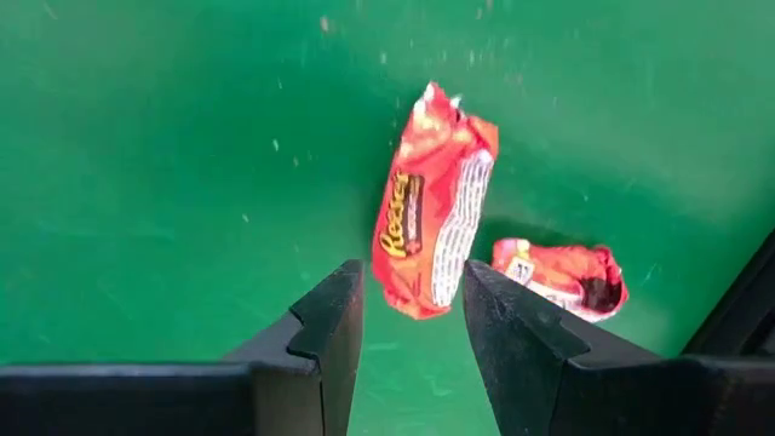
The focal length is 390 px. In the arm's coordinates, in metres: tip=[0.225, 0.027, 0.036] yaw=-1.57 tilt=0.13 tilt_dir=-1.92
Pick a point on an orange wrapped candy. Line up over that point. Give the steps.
Orange wrapped candy: at (429, 236)
Spot straight below the gripper: (408, 239)
Offset right in the image ≈ 0.007 m
Offset up in the image ≈ 0.001 m
Image right, in the arm's axes = (cos(yaw), sin(yaw)) = (cos(-1.57), sin(-1.57)) = (0.001, -1.000)
Image up, in the arm's axes = (-sin(yaw), cos(yaw)) = (1.000, 0.001)
Move = offset right × image right + offset up × image up = 0.007 × (0.001, -1.000) + 0.001 × (1.000, 0.001) = (0.001, -0.007) m
Target = tip + move = (0.225, 0.027) + (0.001, -0.007) = (0.226, 0.020) m
Length of the move = √(0.001² + (-0.007)²) = 0.007 m
Lined up already (within 0.02 m)? 0.007 < 0.02, so yes
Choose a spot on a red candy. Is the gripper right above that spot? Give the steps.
Red candy: at (560, 273)
Spot straight below the gripper: (408, 239)
Offset right in the image ≈ 0.060 m
Offset up in the image ≈ -0.019 m
Image right, in the arm's axes = (cos(yaw), sin(yaw)) = (cos(-1.57), sin(-1.57)) = (0.001, -1.000)
Image up, in the arm's axes = (-sin(yaw), cos(yaw)) = (1.000, 0.001)
Move = offset right × image right + offset up × image up = 0.060 × (0.001, -1.000) + (-0.019) × (1.000, 0.001) = (-0.019, -0.060) m
Target = tip + move = (0.225, 0.027) + (-0.019, -0.060) = (0.206, -0.033) m
Length of the move = √((-0.019)² + (-0.060)²) = 0.063 m
Lined up (within 0.02 m)? 0.063 ≥ 0.02, so no
